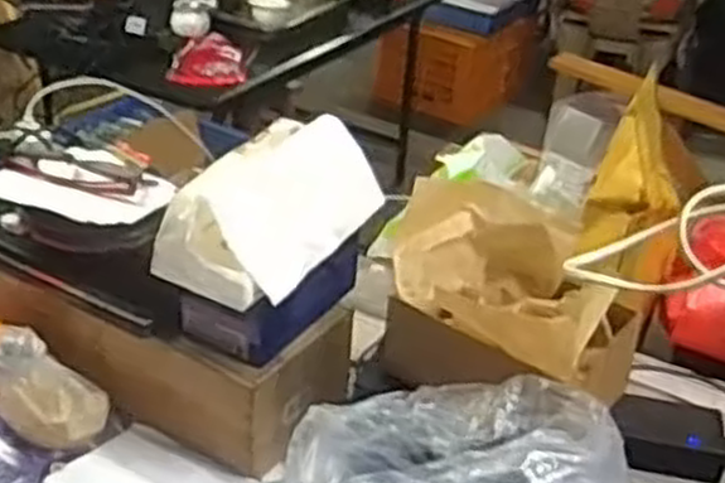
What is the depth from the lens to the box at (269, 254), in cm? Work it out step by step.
Edge pixels: (181, 330), (376, 176)
Physical span across the view ≈ 19.1 cm
Apparent span = sqrt((376 - 181)^2 + (330 - 176)^2) = 248 px
Focal length ≈ 970 px
Distance from the camera = focal length * physical span / apparent span = 970 * 19.1 / 248 = 74.7 cm
